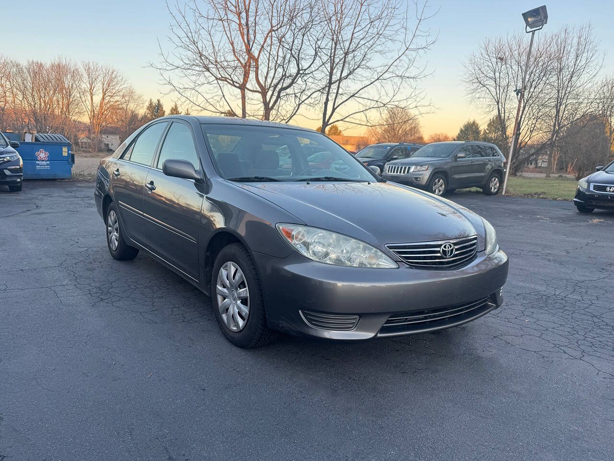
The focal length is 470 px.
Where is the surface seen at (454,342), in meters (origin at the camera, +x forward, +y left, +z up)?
(3.38, -1.05, -0.80)

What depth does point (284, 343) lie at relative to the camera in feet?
10.8

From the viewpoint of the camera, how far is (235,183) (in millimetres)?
3441

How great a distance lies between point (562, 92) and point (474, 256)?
86.1ft

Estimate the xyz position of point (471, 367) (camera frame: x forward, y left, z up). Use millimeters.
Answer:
(3000, -1045, -866)

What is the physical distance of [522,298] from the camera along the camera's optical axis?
446 centimetres

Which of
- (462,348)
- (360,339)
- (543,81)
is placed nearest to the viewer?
(360,339)

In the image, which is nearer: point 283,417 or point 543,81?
point 283,417

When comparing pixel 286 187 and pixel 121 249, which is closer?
pixel 286 187

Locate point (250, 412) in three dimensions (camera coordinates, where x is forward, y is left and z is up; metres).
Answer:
(2.43, 0.29, -0.93)

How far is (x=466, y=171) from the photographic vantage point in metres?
14.7

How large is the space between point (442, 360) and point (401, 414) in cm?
73

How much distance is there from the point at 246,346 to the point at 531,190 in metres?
18.0

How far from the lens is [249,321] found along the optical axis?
3.01m

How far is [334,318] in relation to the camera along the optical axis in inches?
106

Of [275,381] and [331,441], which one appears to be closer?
[331,441]

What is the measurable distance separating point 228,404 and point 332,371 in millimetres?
706

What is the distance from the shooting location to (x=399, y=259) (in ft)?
9.01

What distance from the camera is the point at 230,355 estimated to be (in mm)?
3072

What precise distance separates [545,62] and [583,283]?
22.5 m

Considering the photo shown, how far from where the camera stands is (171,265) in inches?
160

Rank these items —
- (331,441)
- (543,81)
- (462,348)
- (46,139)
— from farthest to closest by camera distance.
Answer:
(543,81) > (46,139) > (462,348) > (331,441)

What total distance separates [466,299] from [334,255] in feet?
2.89
